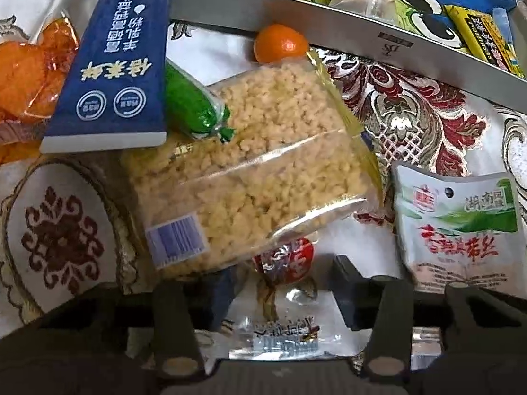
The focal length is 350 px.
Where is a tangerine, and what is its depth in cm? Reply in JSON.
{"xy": [279, 43], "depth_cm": 19.1}
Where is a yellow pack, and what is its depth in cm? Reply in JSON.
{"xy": [485, 36], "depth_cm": 26.1}
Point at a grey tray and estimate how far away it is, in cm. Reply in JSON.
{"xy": [329, 21], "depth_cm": 19.5}
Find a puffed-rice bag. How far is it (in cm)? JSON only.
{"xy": [253, 178], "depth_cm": 13.2}
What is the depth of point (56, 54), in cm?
11.7
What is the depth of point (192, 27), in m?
0.205
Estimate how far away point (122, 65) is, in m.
0.120
